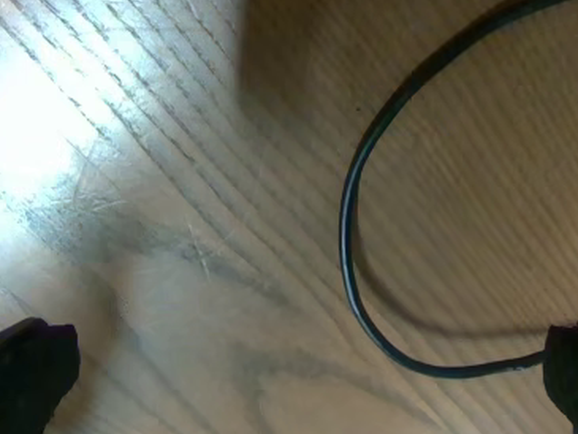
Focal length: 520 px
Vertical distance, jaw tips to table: 3.5 in
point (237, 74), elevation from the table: 0.0 in
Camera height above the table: 6.3 in
